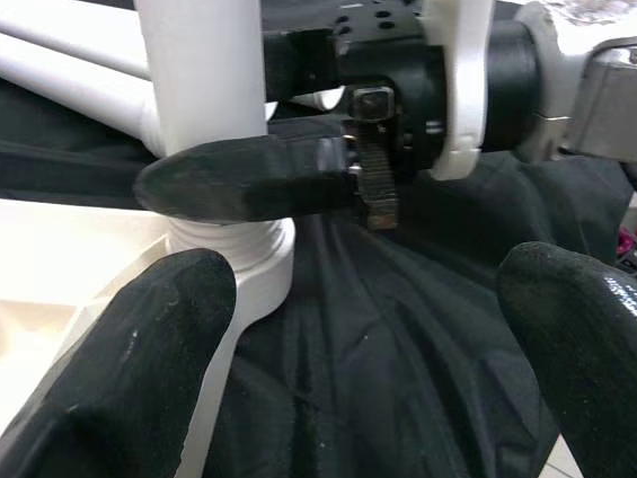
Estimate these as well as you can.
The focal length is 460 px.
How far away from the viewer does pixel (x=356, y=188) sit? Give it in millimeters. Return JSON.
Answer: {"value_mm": 140}
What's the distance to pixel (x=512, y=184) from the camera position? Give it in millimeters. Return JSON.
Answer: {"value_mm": 244}
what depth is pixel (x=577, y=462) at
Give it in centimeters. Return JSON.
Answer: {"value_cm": 6.9}
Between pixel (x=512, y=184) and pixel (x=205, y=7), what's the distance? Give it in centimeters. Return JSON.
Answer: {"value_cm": 18.3}
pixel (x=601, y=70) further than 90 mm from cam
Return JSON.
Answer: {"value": true}
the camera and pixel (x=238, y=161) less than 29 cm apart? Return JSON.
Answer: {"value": true}
